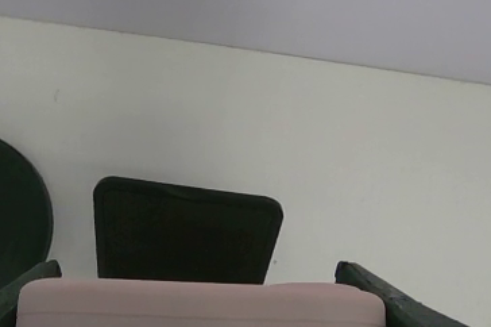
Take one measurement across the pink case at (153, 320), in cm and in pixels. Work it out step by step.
True span ~ 7.5 cm
Edge pixels: (18, 318), (385, 326)
Apparent span = sqrt((385 - 18)**2 + (326 - 318)**2) = 367 px
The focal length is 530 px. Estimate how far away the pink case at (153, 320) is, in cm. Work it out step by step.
Depth = focal length * true span / apparent span = 530 * 7.5 / 367 = 10.8 cm
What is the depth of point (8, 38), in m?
0.331
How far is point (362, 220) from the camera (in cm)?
31.7
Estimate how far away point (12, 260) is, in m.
0.292
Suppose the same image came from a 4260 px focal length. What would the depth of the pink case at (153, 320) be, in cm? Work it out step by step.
Depth = focal length * true span / apparent span = 4260 * 7.5 / 367 = 87.1 cm
